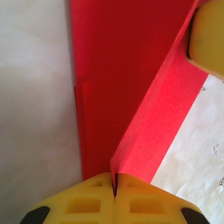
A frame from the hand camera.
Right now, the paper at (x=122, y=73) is 5.0 centimetres from the gripper tips.
